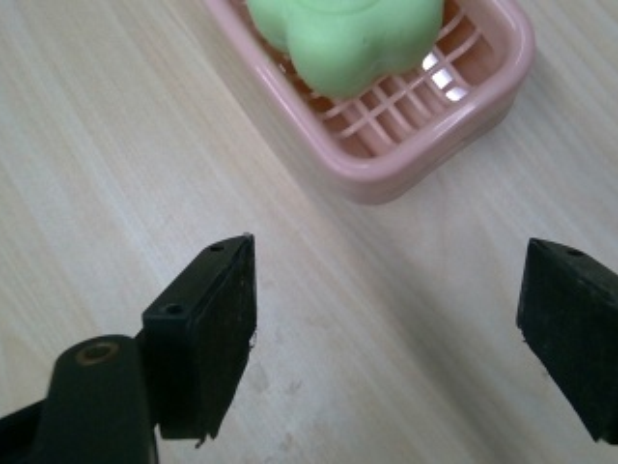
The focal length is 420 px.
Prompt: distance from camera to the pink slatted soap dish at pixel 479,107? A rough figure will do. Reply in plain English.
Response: Its depth is about 0.13 metres.

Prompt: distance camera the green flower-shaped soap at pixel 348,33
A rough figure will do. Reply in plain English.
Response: 0.13 metres, roughly.

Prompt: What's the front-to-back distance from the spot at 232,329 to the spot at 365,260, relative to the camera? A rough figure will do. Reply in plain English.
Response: It's 0.08 metres farther away.

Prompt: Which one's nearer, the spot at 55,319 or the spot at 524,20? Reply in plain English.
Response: Pretty sure it's the spot at 524,20.

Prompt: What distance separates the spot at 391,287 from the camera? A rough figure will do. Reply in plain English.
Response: Roughly 0.16 metres.

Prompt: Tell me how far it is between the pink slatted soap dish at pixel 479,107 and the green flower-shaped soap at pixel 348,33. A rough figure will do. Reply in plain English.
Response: About 0.05 metres, straight-line.

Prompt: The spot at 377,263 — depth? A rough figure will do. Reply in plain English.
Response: Close to 0.16 metres.

